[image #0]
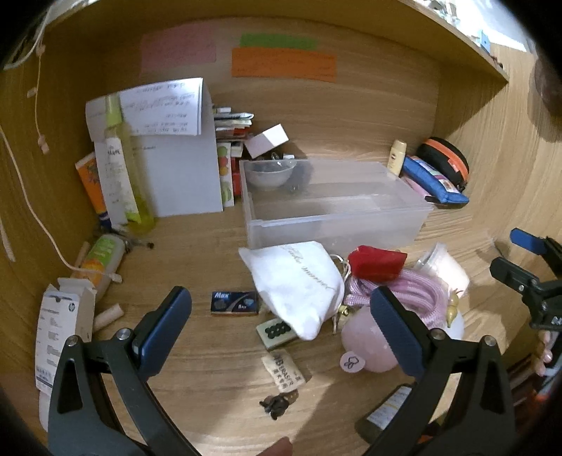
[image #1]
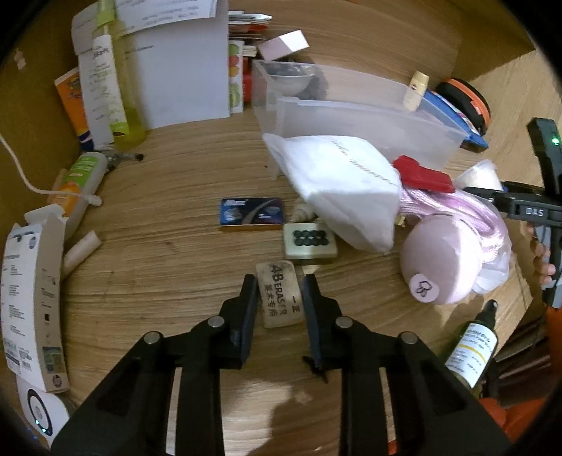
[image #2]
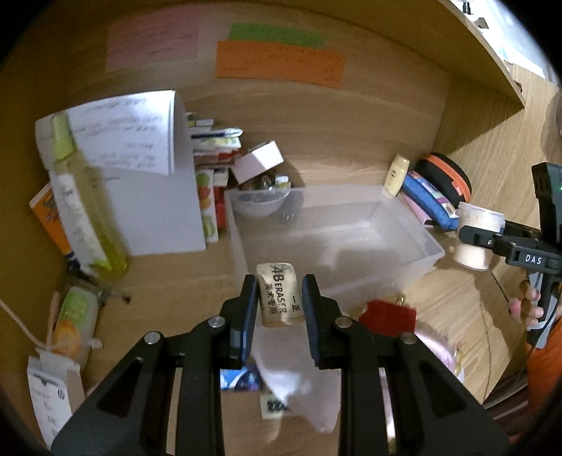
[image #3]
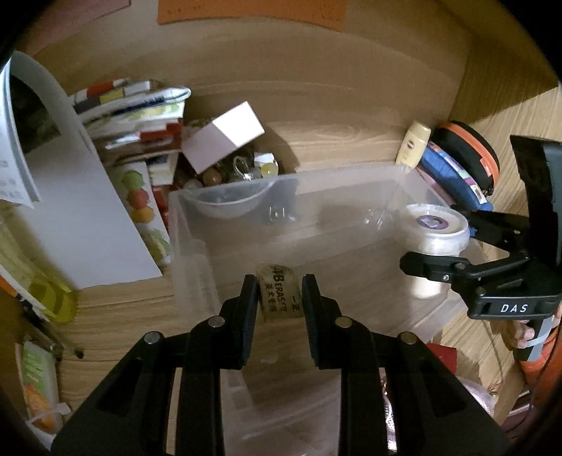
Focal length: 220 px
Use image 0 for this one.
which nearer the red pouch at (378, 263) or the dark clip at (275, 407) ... the dark clip
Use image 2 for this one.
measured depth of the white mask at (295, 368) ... 139 millimetres
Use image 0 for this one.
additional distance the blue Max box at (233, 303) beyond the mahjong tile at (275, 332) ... 30 millimetres
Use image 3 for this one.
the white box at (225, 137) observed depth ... 169 millimetres
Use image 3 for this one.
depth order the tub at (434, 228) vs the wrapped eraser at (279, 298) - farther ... the tub
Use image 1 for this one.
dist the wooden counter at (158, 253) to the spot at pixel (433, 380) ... 171 millimetres
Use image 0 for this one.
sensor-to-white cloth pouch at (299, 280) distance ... 176 millimetres
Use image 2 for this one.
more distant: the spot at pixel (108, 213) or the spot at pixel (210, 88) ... the spot at pixel (210, 88)
